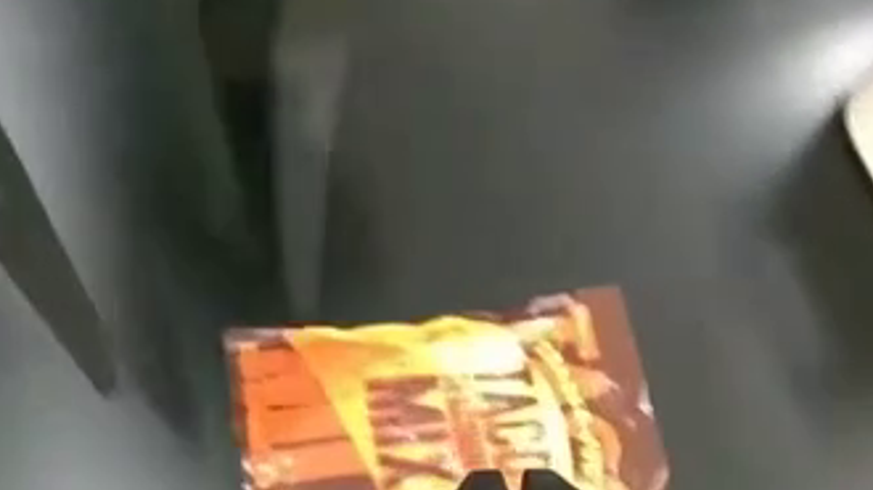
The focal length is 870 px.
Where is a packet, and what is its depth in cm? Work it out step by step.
Position in the image: (437, 427)
Edges: (240, 470), (648, 405)
Apparent size = √((648 − 240)² + (470 − 405)²) = 413 px
Physical size ≈ 12.4 cm
Distance = focal length × physical size ÷ apparent size = 870 × 12.4 ÷ 413 = 26.1 cm
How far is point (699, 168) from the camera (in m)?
0.303
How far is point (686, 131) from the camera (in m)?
0.306
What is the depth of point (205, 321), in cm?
25.1
